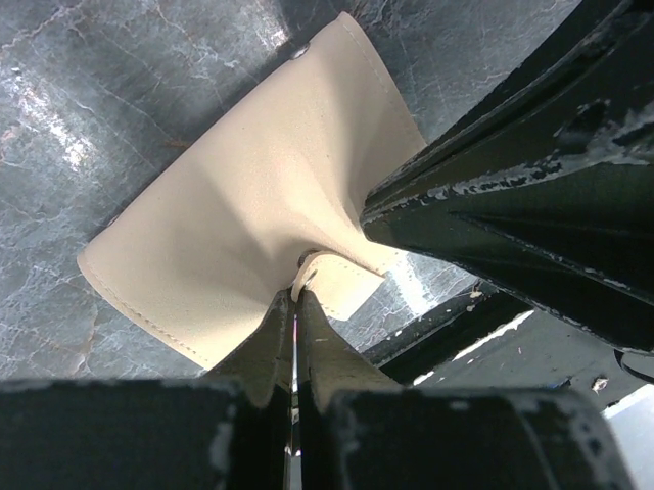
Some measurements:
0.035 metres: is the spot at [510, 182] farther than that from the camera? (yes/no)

yes

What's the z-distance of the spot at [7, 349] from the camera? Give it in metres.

0.142 metres

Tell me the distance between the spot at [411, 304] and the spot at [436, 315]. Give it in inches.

1.1 inches

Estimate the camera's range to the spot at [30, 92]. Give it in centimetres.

11.2 centimetres

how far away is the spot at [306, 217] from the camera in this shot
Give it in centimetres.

13.9 centimetres

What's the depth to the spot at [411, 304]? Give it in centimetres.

19.0 centimetres

